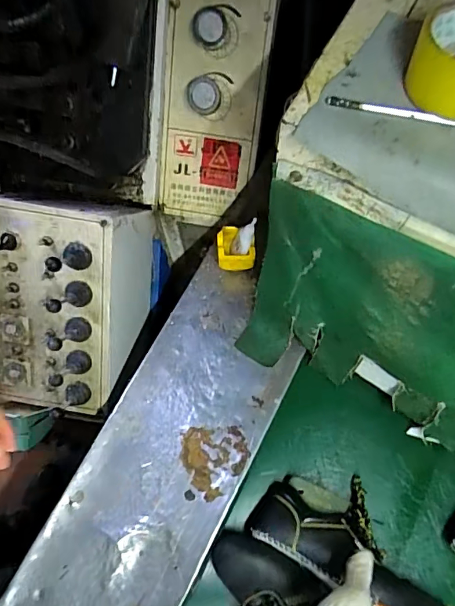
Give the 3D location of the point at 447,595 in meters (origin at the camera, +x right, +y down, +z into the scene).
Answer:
(0.323, 0.431, 0.584)

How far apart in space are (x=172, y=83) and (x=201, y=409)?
1.925ft

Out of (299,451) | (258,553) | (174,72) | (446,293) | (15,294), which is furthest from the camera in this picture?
(174,72)

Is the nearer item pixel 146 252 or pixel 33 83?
pixel 33 83

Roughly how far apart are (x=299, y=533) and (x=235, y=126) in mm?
707

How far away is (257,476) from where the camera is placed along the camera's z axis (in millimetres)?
665

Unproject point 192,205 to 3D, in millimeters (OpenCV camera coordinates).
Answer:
(-65, -181, 915)

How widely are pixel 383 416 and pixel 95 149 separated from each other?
0.70 m

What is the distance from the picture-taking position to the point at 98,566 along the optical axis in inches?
23.30

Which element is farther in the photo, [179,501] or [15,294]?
[15,294]

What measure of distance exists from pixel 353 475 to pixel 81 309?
20.02 inches

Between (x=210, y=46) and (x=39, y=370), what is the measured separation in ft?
2.03

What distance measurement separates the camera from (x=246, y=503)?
647 mm

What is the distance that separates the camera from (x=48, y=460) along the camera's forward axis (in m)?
1.32

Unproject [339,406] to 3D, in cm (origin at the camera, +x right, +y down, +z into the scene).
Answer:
(18.3, 17.2, 70.3)

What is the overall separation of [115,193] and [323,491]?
2.160 ft

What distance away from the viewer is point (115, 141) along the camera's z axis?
872 millimetres

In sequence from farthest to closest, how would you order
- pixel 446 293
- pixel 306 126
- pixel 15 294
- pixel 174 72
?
pixel 174 72
pixel 15 294
pixel 446 293
pixel 306 126

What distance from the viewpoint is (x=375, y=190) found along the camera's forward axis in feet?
1.53

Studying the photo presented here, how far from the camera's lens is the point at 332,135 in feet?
1.48

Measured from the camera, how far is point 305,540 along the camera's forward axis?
0.56m

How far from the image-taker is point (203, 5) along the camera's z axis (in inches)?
33.19
